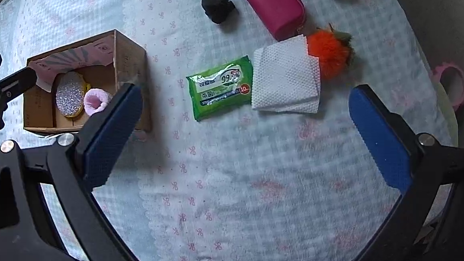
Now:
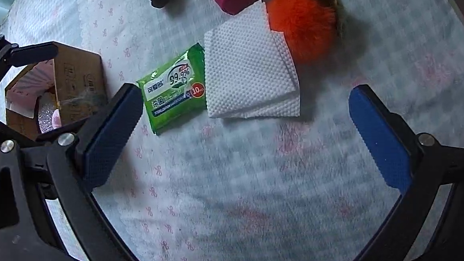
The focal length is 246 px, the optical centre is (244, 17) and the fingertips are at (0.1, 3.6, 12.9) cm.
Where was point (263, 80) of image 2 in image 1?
[297, 87]
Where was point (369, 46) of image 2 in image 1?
[364, 75]
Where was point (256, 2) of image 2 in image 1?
[299, 36]
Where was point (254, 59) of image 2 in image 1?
[293, 72]
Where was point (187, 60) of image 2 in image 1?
[238, 67]
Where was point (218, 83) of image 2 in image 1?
[263, 85]
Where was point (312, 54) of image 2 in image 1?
[332, 74]
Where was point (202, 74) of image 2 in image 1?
[250, 78]
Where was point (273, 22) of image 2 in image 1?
[312, 50]
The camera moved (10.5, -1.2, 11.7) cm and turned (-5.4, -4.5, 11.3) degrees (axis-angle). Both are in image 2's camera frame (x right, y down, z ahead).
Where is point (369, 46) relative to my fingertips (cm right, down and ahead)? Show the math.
Match in image 1: (364, 75)
Lens distortion: too large to triangulate
Estimated depth: about 23.5 cm
Right of the camera: about 13.2 cm
Down from the camera: about 3.1 cm
Offset = (right, down, depth) - fingertips = (13.2, 3.1, 23.5) - (0.1, 3.6, 12.9) = (13.1, -0.5, 10.6) cm
Between the fingers? no
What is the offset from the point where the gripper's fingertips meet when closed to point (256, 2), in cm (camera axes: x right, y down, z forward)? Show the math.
Match in image 1: (299, 36)
Lens distortion: small
Without the rotation = (299, 36) rotated by (5.4, 4.5, -11.3) degrees = (320, 0)
Parallax in x = 320 - 256 = 64 px
Pixels from centre = 320 - 244 = 76 px
Depth = (focal length * move right - pixels from centre * move ahead) / parallax = (246 * 10.5 - 76 * 11.7) / 64 = (2583 - 889.2) / 64 = 1693.8 / 64 = 26.5 cm
Right of the camera = (x - centre x) * depth / focal length = (256 - 244) * 26.5 / 246 = 1.3 cm
Down from the camera = (y - centre y) * depth / focal length = (2 - 17) * 26.5 / 246 = -1.6 cm
Offset = (right, down, depth) - fingertips = (1.3, -1.6, 26.5) - (0.1, 3.6, 12.9) = (1.2, -5.2, 13.6) cm
Between the fingers? no
